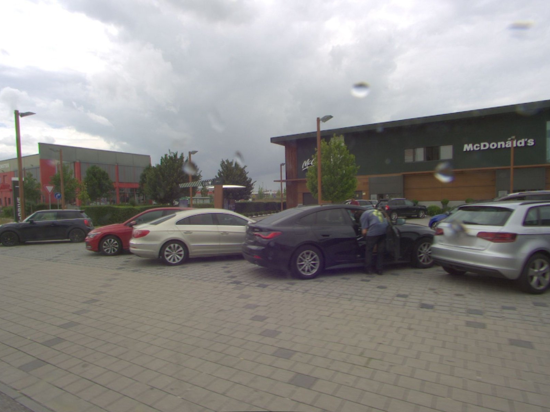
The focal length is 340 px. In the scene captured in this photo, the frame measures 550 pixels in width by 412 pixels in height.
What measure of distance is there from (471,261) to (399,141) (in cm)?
3432

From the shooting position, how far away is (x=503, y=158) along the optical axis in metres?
33.1

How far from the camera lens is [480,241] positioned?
18.7ft

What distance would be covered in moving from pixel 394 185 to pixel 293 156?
13177 mm

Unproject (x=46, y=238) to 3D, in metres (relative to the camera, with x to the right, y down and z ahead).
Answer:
(-9.80, 1.32, 14.02)

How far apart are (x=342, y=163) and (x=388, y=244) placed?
1414cm

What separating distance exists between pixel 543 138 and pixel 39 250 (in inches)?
1532

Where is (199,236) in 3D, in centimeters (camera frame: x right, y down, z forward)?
(-197, 76, 868)

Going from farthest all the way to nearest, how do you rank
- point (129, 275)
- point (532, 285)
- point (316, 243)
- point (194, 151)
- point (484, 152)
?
point (484, 152), point (194, 151), point (129, 275), point (316, 243), point (532, 285)

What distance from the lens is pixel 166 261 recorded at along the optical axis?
329 inches

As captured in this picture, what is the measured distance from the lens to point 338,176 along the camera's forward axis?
770 inches

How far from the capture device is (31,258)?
10.1 metres

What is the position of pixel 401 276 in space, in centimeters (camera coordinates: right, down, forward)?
(255, 137, 691)

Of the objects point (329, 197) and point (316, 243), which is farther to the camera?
point (329, 197)

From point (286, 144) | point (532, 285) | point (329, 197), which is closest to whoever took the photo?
point (532, 285)

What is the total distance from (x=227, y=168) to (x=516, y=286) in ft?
121

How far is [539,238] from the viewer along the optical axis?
5.43 m

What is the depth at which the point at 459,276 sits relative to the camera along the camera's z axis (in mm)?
6798

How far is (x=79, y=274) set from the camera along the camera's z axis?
293 inches

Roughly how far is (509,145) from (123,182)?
216 feet

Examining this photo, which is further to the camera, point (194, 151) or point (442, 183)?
point (442, 183)

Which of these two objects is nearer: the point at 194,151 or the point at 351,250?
the point at 351,250

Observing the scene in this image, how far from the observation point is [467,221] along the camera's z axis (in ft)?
22.3
